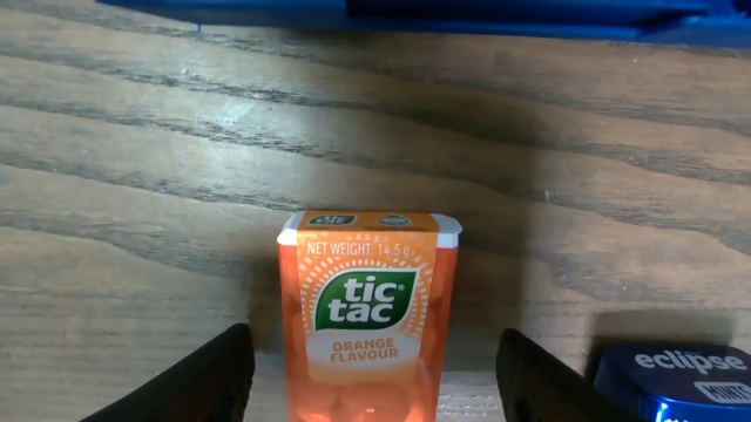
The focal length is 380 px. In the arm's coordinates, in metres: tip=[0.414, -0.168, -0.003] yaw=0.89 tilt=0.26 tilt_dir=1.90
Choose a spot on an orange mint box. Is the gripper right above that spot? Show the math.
Orange mint box: at (366, 317)
Spot straight below the gripper: (368, 352)
Error right in the picture ≈ -0.001 m
Error up in the picture ≈ 0.017 m
Picture right, in the arm's axes = (cos(yaw), sin(yaw)) = (cos(0.89), sin(0.89)) = (0.629, 0.777)
Picture up, in the arm's axes = (-sin(yaw), cos(yaw)) = (-0.777, 0.629)
Move = error right · picture right + error up · picture up = -0.001 · (0.629, 0.777) + 0.017 · (-0.777, 0.629) = (-0.014, 0.010) m
Goal = tip + move = (0.414, -0.168) + (-0.014, 0.010) = (0.400, -0.158) m
Length of the move = √((-0.014)² + 0.010²) = 0.017 m
Lined up (within 0.02 m)? 0.017 < 0.02, so yes
